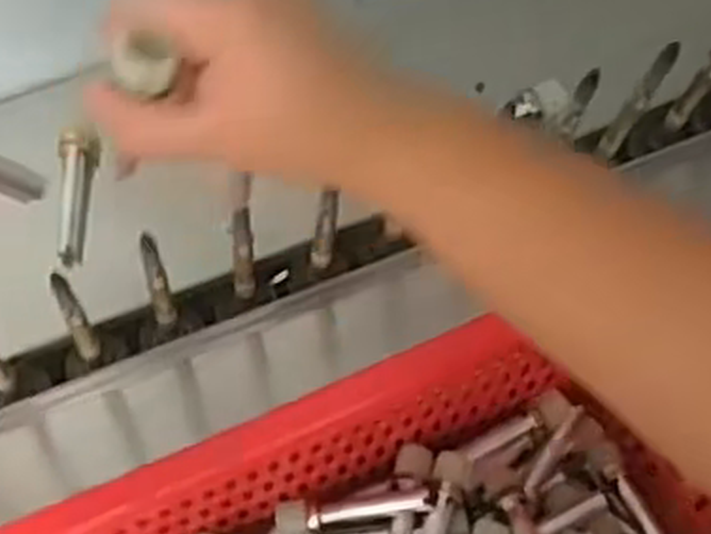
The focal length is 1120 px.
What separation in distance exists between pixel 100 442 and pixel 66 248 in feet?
0.44

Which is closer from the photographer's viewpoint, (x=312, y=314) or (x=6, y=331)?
(x=6, y=331)

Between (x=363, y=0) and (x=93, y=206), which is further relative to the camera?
(x=363, y=0)

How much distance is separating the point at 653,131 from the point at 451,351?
215 mm

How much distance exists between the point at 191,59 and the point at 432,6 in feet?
1.42

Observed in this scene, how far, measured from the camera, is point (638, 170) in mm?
756

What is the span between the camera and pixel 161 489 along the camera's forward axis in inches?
25.21

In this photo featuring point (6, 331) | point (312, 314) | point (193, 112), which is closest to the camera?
point (193, 112)

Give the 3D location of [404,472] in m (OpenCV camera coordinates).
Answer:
(0.030, 0.129, 0.718)

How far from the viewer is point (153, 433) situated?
750 millimetres

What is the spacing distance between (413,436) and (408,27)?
289 mm

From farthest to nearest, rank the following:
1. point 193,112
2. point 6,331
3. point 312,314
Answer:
point 312,314 → point 6,331 → point 193,112

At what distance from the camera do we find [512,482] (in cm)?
72.6

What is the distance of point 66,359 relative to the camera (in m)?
0.69

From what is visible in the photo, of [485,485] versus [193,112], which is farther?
[485,485]

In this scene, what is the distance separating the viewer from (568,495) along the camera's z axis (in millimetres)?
735

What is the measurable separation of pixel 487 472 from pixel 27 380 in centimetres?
29.7

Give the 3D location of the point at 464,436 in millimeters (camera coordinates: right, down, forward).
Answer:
(71, 111, 751)

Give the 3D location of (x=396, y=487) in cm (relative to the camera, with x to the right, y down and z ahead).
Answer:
(2.5, 13.8, 71.9)

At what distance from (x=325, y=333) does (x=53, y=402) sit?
0.19m

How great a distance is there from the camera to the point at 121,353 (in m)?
0.71

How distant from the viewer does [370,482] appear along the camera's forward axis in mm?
737

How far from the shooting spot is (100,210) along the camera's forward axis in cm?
70.7
